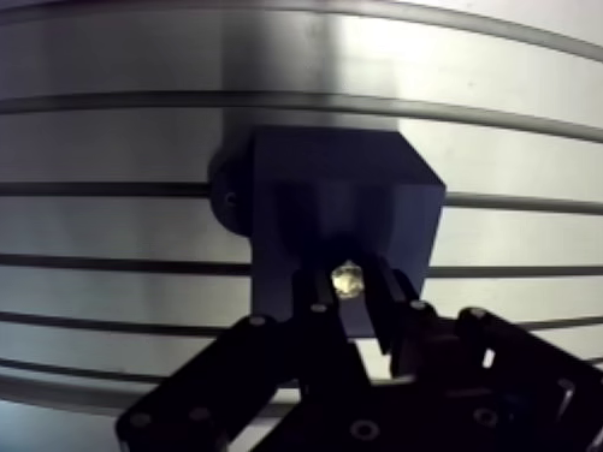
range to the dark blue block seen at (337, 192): 17 cm
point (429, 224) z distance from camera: 18 cm
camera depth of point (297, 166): 18 cm
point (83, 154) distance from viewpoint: 22 cm
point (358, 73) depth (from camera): 22 cm
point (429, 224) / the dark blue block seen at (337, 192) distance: 4 cm
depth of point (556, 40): 22 cm
